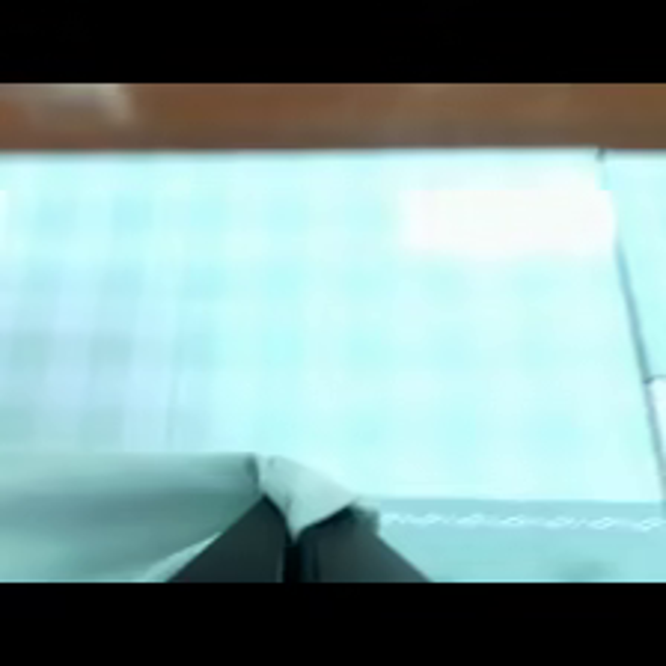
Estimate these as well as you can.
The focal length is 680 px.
In camera coordinates, the spot at <60, 334> has a depth of 67.1 centimetres.
The estimated depth of the spot at <414, 358> from the camera is 64.4 centimetres.
A straight line from the spot at <275, 260> to the spot at <474, 266> would be 20.1 centimetres long.
The spot at <153, 200> has a depth from the camera of 73.8 centimetres.
The camera depth at the spot at <99, 135> is 74.5 centimetres.
The spot at <474, 266> has a depth from the camera of 68.2 centimetres.
Going straight from the spot at <414, 358> to the spot at <60, 334> covers 34.5 centimetres.
The camera is separated from the spot at <438, 486> by 59.1 centimetres.
